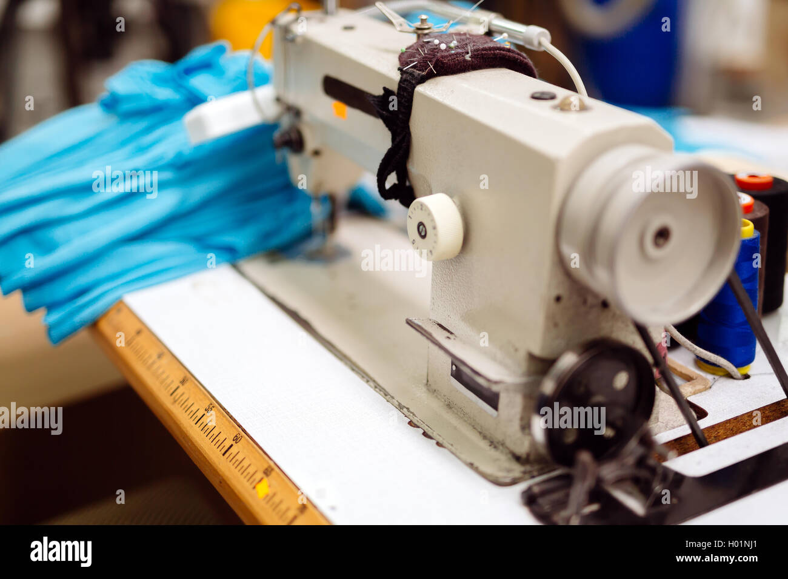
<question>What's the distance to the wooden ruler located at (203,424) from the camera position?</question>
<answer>Roughly 97.1 cm from the viewpoint.</answer>
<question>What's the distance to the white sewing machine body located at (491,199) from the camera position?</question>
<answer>Roughly 86.2 cm from the viewpoint.</answer>
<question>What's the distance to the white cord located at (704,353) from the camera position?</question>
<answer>Roughly 97.8 cm from the viewpoint.</answer>
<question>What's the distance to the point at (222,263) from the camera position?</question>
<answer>Roughly 121.4 cm from the viewpoint.</answer>
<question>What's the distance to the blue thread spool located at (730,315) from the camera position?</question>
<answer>Roughly 98.6 cm from the viewpoint.</answer>
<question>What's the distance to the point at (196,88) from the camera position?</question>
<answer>Roughly 124.2 cm from the viewpoint.</answer>
